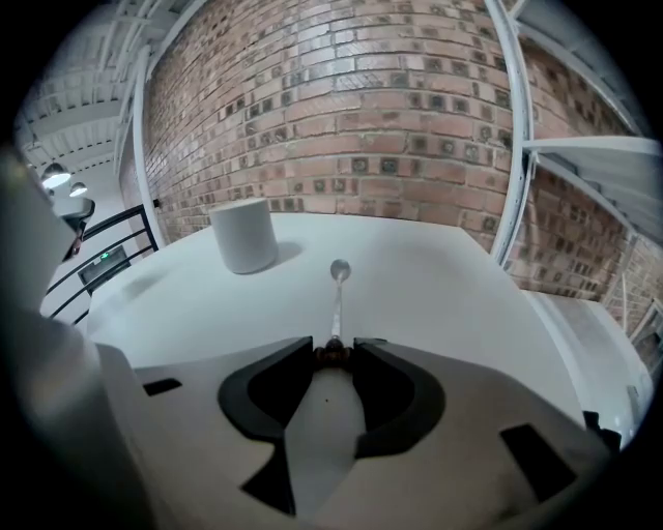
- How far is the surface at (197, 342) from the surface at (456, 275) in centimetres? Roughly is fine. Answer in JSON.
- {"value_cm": 31}
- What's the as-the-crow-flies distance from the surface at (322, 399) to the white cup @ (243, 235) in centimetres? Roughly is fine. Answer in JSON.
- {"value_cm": 18}
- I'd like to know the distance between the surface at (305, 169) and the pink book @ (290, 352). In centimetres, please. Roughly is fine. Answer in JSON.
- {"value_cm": null}
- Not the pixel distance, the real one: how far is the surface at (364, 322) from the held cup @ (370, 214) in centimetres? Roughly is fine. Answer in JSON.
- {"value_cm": null}
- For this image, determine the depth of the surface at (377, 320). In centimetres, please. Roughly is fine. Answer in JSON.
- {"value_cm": 13}
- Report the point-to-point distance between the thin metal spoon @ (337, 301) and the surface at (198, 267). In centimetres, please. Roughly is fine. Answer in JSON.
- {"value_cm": 26}
